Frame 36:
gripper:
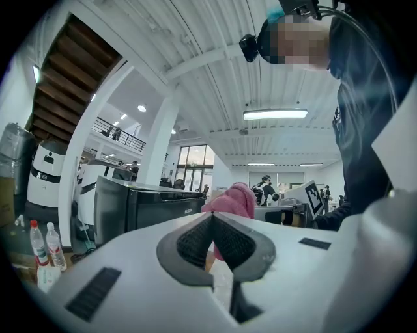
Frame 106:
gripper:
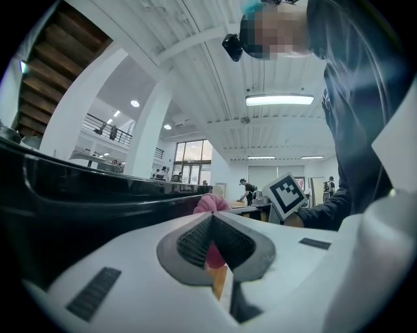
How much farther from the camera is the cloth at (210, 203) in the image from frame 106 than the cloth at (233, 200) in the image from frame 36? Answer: 0.04 metres
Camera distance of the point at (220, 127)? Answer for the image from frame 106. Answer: 2.52 metres
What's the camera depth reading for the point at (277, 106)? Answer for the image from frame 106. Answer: 1.73 metres
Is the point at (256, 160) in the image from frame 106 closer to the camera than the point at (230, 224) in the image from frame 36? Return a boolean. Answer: false
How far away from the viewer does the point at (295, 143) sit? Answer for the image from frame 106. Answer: 3.08 metres
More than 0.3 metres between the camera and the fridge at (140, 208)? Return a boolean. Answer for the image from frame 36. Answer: false
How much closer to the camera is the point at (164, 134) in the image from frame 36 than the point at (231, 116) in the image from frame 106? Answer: 1.02 metres
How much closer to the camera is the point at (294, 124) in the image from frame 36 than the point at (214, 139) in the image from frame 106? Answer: 1.21 metres
